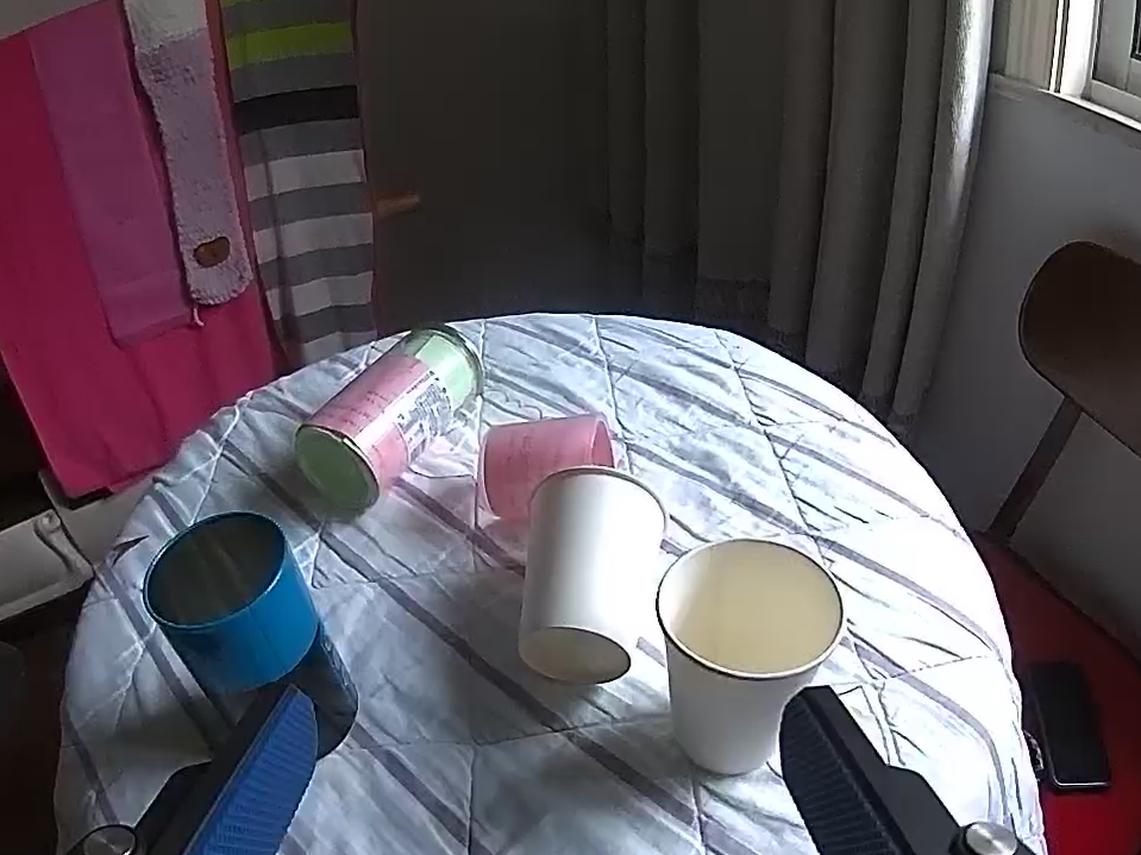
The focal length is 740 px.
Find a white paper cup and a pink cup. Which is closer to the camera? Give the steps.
White paper cup: pixel (594, 542), depth ≈ 33.5 cm
Pink cup: pixel (521, 451), depth ≈ 40.5 cm
Depths: 33.5 < 40.5
Closer: white paper cup
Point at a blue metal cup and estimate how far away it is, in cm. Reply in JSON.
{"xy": [211, 574], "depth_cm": 29.5}
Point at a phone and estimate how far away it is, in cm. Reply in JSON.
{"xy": [1057, 703], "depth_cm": 59.0}
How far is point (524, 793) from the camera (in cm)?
30.3
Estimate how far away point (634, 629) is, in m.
0.32
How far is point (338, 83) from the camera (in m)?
0.98
